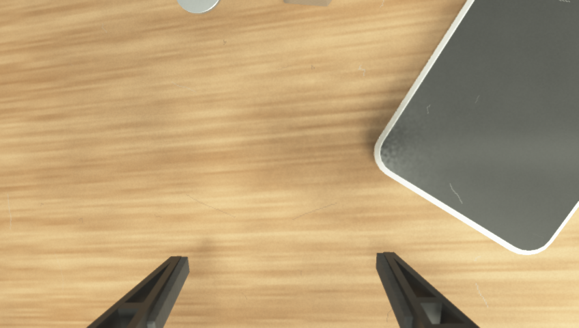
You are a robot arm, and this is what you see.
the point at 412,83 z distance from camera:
14.4 cm
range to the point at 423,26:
14.3 cm
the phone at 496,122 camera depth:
13.2 cm
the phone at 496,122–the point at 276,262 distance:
10.5 cm
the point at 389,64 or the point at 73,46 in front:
the point at 389,64
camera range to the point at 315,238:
15.3 cm
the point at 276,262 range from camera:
15.7 cm
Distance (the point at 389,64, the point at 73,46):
14.8 cm
